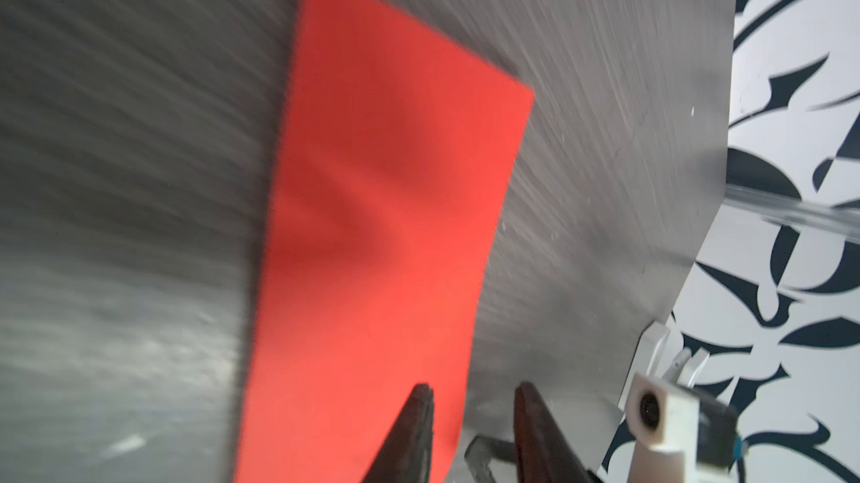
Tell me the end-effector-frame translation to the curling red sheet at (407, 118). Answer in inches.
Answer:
Shift 0.8 in to the left, 2.6 in up and 2.4 in forward.
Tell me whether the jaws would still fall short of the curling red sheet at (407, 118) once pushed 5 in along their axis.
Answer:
No
